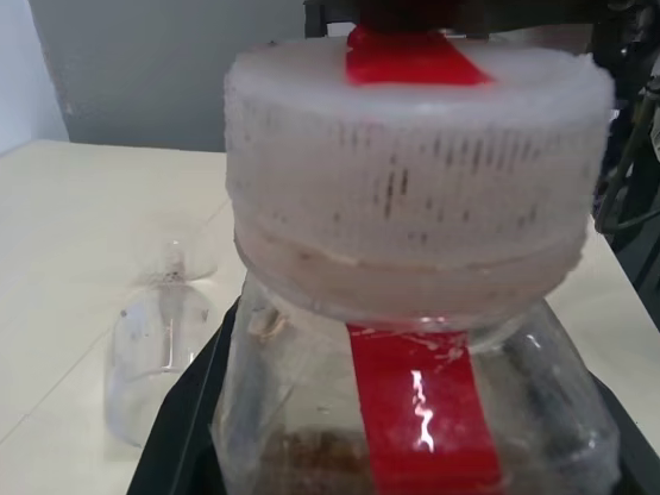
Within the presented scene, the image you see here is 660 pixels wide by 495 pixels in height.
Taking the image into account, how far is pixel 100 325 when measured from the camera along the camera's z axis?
35.9 centimetres

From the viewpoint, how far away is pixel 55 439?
27.5 cm

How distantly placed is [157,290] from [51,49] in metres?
0.606

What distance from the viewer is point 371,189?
0.204ft

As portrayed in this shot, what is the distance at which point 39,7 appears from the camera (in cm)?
72.4

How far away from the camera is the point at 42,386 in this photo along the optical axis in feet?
1.020

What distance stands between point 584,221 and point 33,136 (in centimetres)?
89.5

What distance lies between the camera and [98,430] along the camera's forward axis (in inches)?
10.98

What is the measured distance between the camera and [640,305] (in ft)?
1.224

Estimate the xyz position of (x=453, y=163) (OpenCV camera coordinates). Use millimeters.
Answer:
(16, -11, 61)

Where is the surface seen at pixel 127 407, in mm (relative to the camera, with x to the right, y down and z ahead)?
(-121, 96, 279)

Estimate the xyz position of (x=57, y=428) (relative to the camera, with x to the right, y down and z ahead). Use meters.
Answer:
(-0.165, 0.110, 0.281)

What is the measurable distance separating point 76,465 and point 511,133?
0.293 metres

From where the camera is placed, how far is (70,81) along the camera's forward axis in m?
0.768

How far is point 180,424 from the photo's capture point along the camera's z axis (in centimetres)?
6.5
